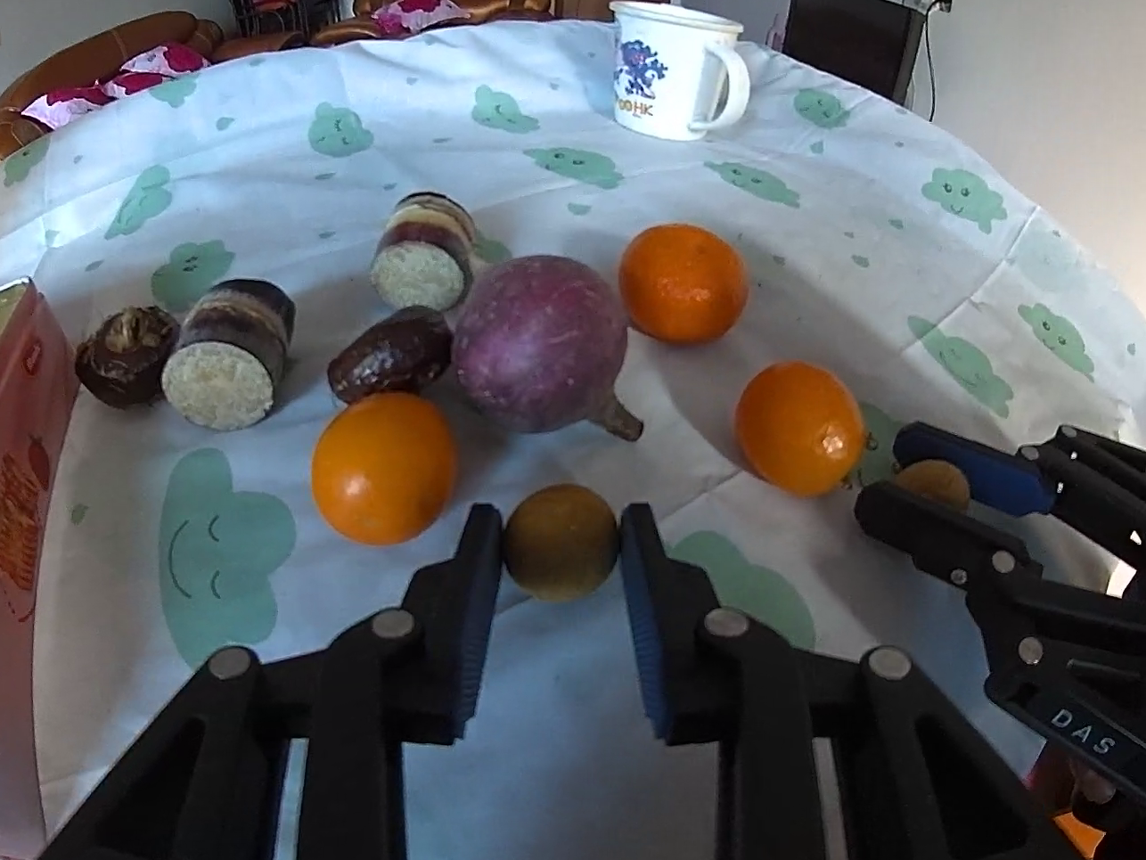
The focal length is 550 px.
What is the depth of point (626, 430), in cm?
15.9
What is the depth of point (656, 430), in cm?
16.6
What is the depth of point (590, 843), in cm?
8.3
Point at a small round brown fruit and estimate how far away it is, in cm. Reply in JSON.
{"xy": [559, 552], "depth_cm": 10.8}
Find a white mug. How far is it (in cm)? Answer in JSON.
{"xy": [675, 69], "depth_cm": 32.6}
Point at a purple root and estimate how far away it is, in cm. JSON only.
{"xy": [539, 343], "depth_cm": 12.9}
